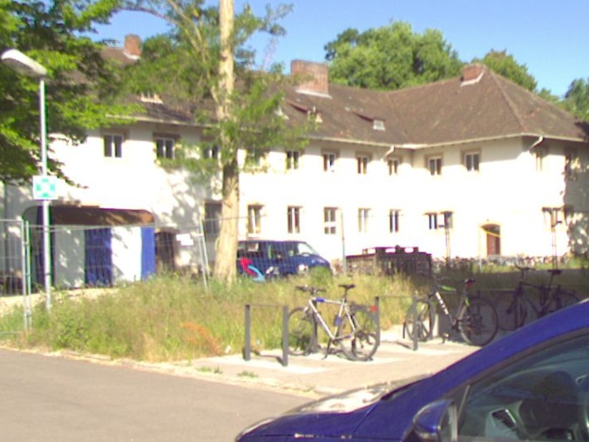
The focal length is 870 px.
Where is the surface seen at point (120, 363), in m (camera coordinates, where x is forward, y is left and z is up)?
(11.79, 2.36, -1.89)

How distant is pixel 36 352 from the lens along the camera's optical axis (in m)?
13.5

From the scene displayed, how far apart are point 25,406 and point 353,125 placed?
151 feet

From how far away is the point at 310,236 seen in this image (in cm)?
4767

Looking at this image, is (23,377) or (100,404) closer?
(100,404)

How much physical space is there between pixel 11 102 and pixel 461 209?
34.6 meters

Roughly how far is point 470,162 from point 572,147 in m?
5.75

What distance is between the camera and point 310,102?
54.6 metres

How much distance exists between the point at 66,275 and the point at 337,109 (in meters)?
32.5

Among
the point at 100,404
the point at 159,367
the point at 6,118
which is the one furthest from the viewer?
the point at 6,118

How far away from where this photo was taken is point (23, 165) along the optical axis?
19.5m

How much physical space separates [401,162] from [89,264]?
29942mm

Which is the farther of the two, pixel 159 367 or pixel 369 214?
pixel 369 214

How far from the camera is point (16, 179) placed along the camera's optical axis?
19054 mm

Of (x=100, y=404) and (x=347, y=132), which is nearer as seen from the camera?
(x=100, y=404)

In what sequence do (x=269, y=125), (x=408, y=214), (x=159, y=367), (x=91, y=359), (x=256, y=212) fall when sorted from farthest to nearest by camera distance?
(x=408, y=214)
(x=256, y=212)
(x=269, y=125)
(x=91, y=359)
(x=159, y=367)

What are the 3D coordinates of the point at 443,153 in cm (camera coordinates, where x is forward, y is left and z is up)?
(5064, -870, 381)

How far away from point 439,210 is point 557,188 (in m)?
6.83

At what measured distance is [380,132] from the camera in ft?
176

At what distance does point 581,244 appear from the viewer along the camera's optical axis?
170 feet

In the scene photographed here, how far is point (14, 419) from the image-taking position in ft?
26.6

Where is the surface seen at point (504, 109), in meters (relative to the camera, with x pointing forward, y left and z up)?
(51.09, -12.33, 6.33)

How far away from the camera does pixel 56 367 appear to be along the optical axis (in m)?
12.7
